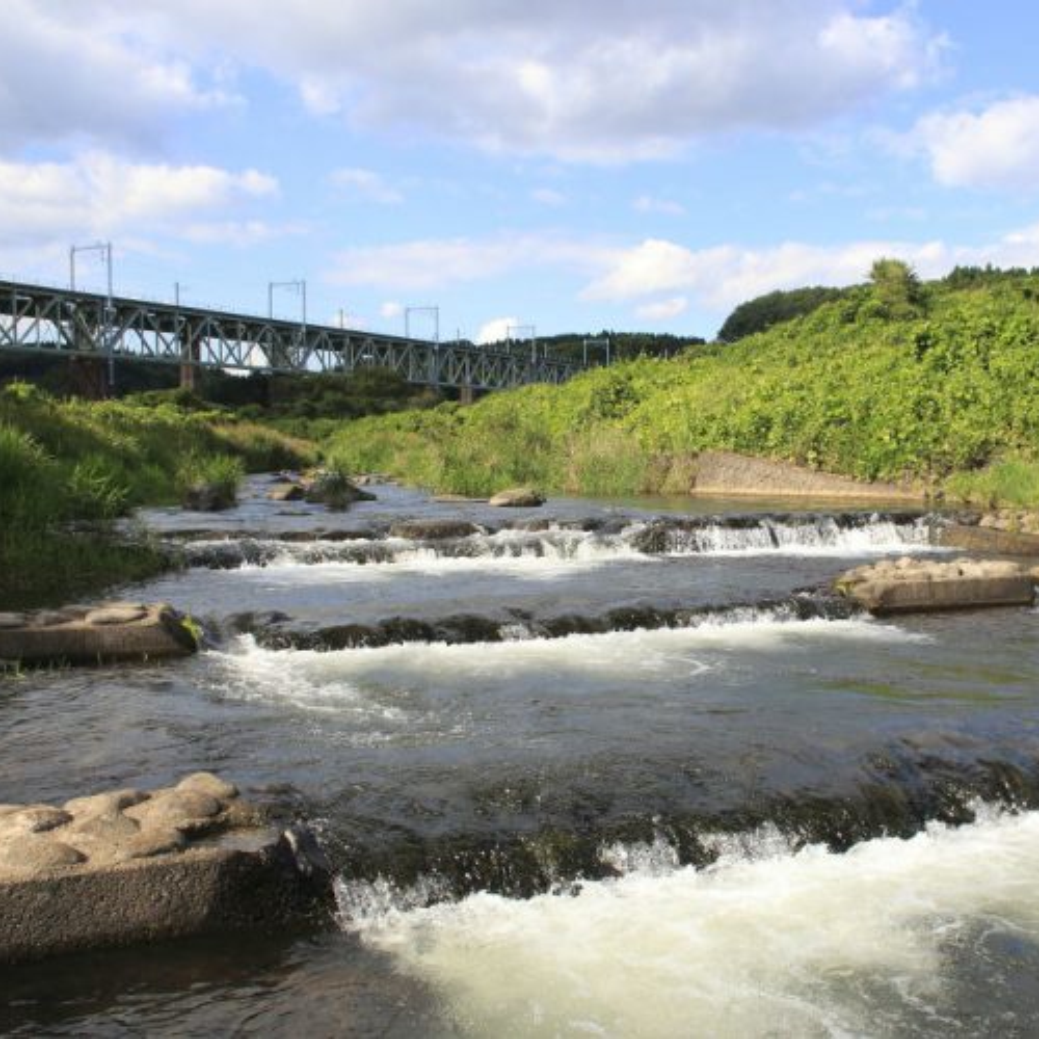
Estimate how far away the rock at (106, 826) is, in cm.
424.2
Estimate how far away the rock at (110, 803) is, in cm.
446.3
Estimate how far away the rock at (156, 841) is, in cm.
419.5
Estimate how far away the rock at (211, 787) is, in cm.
478.1
